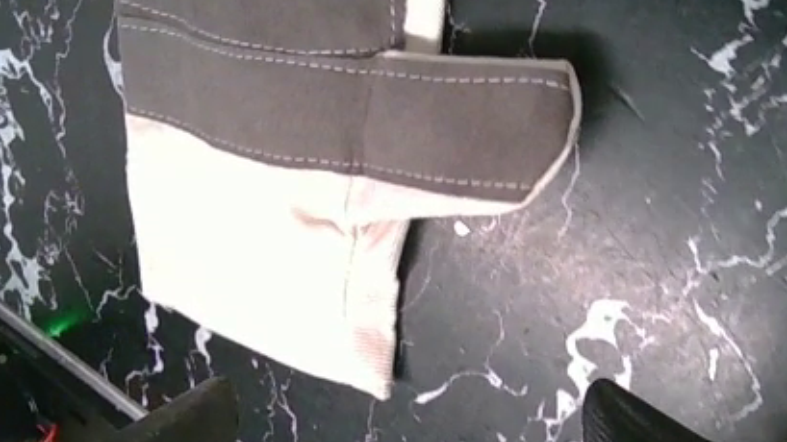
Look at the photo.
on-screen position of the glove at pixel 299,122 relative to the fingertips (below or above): above
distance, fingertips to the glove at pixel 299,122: 131 mm
